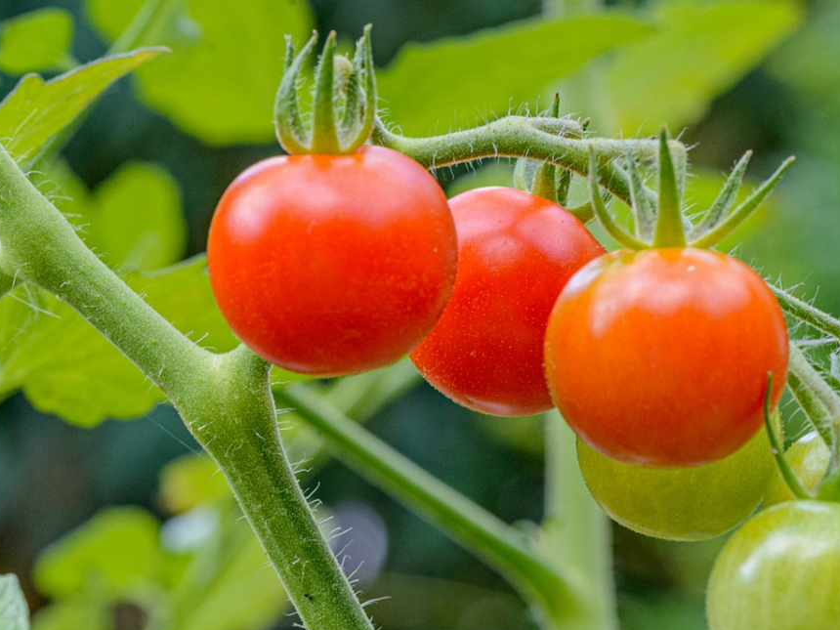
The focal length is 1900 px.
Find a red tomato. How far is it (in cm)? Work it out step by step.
Pixel: (333, 259)
Endpoints: (209, 278), (455, 240)
Size in the image = √((455 - 209)² + (278 - 240)²) = 249 px
Physical size ≈ 2.8 cm
Distance = focal length × physical size / size in the image = 1900 × 2.8 / 249 = 21.4 cm
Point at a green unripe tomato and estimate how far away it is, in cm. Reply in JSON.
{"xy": [812, 604], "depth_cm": 19.9}
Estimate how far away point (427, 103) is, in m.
0.348
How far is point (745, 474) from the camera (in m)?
0.232
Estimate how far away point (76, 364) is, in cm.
30.3
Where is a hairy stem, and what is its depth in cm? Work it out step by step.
Pixel: (525, 147)
Endpoints: (372, 138), (682, 151)
Size in the image = √((682 - 372)² + (151 - 138)²) = 310 px
Physical size ≈ 3.6 cm
Distance = focal length × physical size / size in the image = 1900 × 3.6 / 310 = 22.1 cm
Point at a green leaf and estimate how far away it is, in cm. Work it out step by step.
Pixel: (495, 69)
Endpoints: (385, 103), (650, 27)
Size in the image = √((650 - 385)² + (103 - 27)²) = 276 px
Physical size ≈ 4.9 cm
Distance = focal length × physical size / size in the image = 1900 × 4.9 / 276 = 33.7 cm
